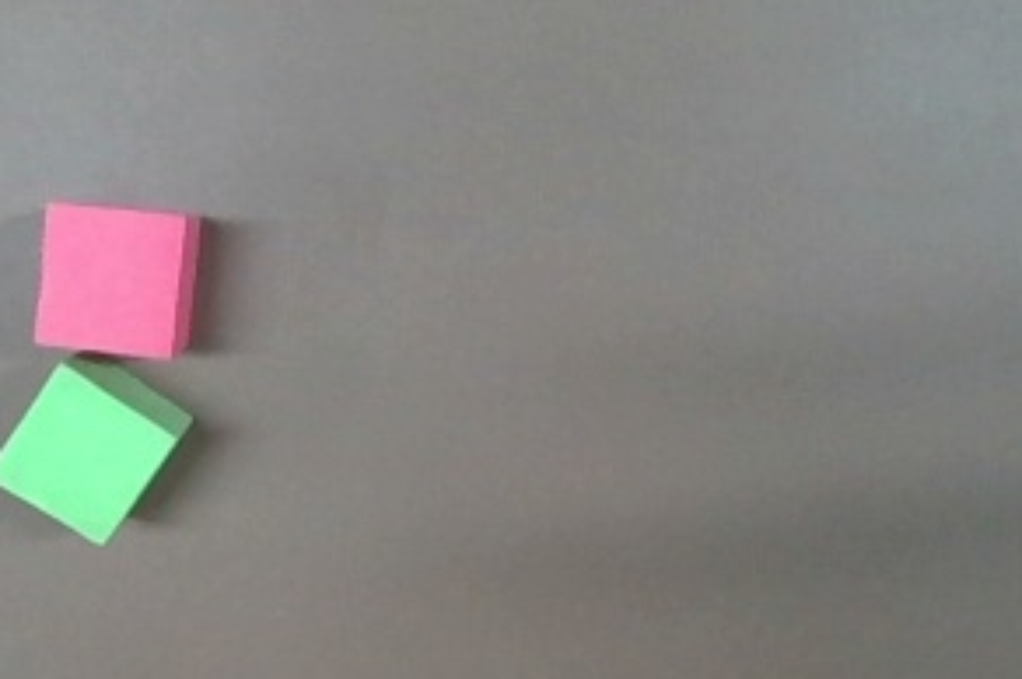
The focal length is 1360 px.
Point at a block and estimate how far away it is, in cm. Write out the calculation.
Position in the image: (82, 453)
Endpoints: (45, 512), (135, 378)
Size in pixels = √((135 - 45)² + (512 - 378)²) = 161 px
Physical size ≈ 7.1 cm
Depth = focal length × physical size / size in pixels = 1360 × 7.1 / 161 = 60.0 cm
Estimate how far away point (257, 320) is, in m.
0.63
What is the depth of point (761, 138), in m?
0.61
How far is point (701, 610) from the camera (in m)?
0.64
